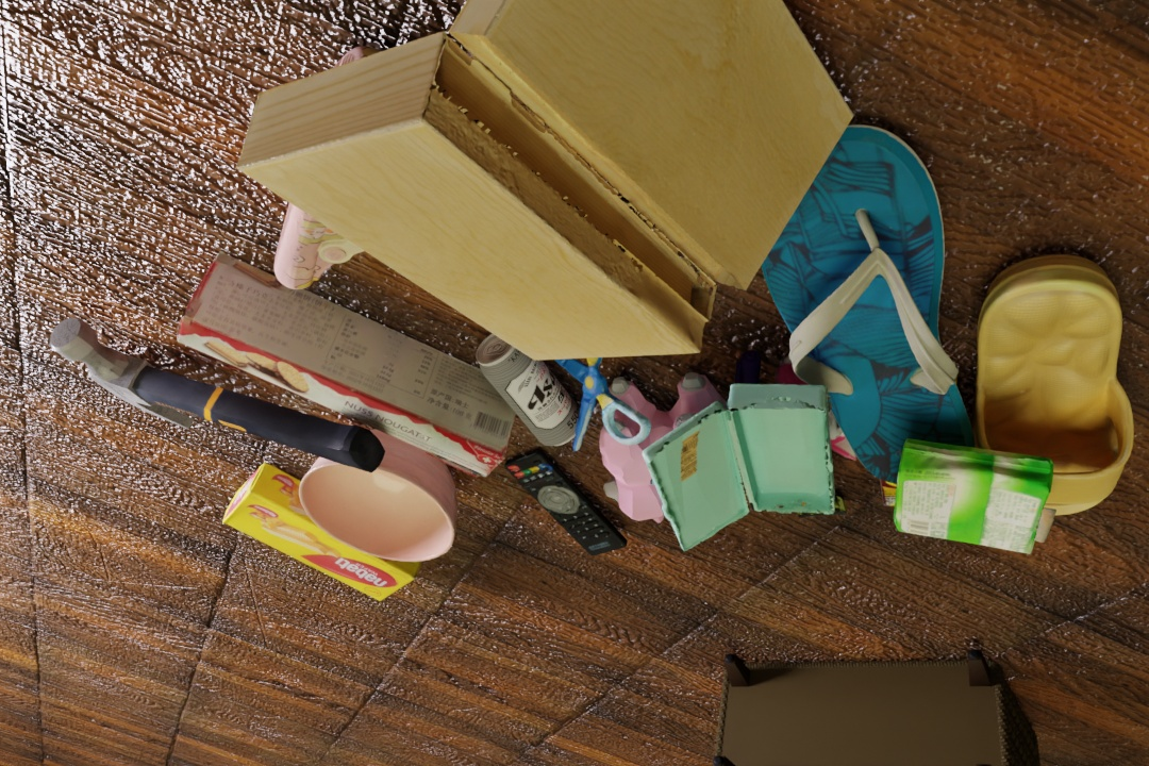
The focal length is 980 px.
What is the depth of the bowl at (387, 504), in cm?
91.4
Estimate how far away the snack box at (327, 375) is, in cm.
79.4
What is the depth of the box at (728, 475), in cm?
73.1
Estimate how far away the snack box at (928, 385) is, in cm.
75.1
